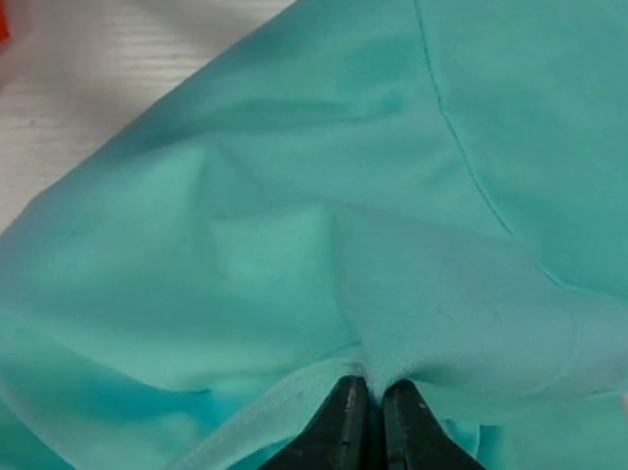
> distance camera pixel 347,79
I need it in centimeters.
About 25.6 cm
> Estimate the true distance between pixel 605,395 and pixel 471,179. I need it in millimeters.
About 100 mm
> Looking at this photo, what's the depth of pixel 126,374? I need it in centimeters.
About 22.1 cm
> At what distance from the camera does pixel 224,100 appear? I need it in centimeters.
About 25.6 cm
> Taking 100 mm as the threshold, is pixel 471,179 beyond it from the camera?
Yes
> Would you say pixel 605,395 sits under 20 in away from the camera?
Yes
